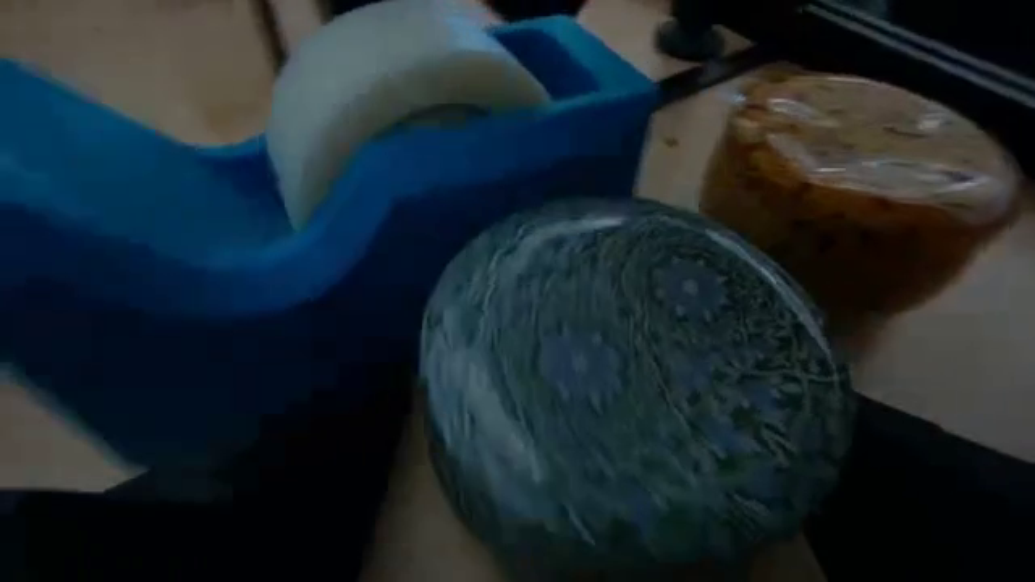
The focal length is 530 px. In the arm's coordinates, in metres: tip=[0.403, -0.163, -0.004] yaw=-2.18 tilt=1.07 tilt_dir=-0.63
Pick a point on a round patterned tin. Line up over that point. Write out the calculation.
Round patterned tin: at (631, 380)
Where the gripper would land: (572, 382)
Error right in the image ≈ 0.001 m
Error up in the image ≈ -0.024 m
Image right, in the arm's axes = (cos(yaw), sin(yaw)) = (cos(-2.18), sin(-2.18)) = (-0.572, -0.820)
Image up, in the arm's axes = (-sin(yaw), cos(yaw)) = (0.820, -0.572)
Move = error right × image right + error up × image up = 0.001 × (-0.572, -0.820) + (-0.024) × (0.820, -0.572) = (-0.020, 0.013) m
Target = tip + move = (0.403, -0.163) + (-0.020, 0.013) = (0.383, -0.150) m
Distance to move = √((-0.020)² + 0.013²) = 0.024 m
Lined up already (within 0.02 m)? 0.024 ≥ 0.02, so no
